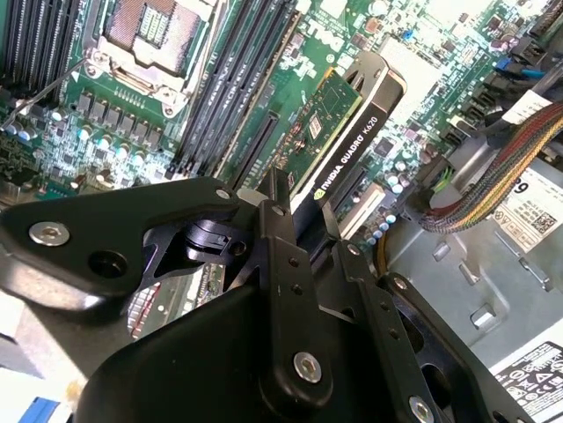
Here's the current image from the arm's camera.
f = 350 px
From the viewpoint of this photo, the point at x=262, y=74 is 238 mm away.
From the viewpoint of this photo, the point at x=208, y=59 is 232 mm away.
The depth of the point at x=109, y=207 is 79 mm.
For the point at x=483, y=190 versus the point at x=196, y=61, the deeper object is the point at x=196, y=61.
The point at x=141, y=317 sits 247 mm from the camera.
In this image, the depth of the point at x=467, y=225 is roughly 207 mm.
